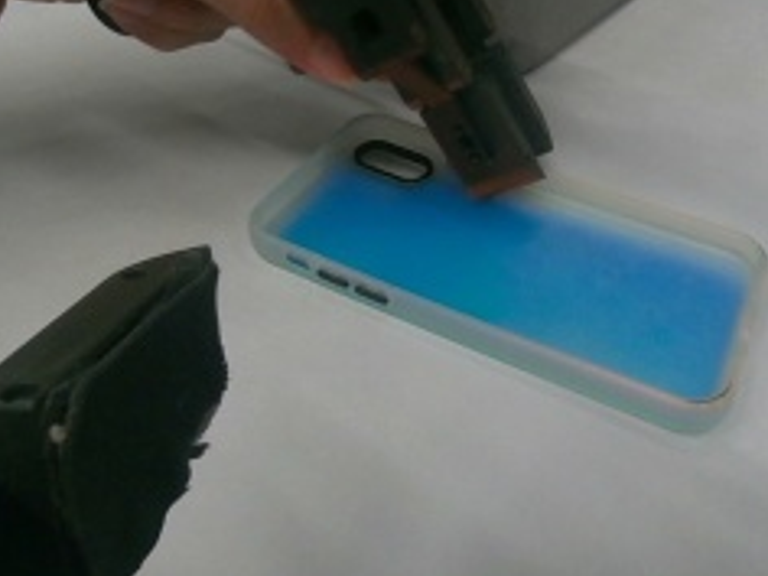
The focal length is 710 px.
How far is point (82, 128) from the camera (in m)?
0.269
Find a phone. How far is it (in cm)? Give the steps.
Position in the image: (590, 288)
Opposite edges: (278, 188), (741, 343)
Size in the image = sqrt((741 - 278)^2 + (343 - 188)^2) = 488 px
Physical size ≈ 15.4 cm
Depth = focal length * physical size / size in the image = 710 * 15.4 / 488 = 22.4 cm
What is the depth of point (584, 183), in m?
0.248
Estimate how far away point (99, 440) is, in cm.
6.2
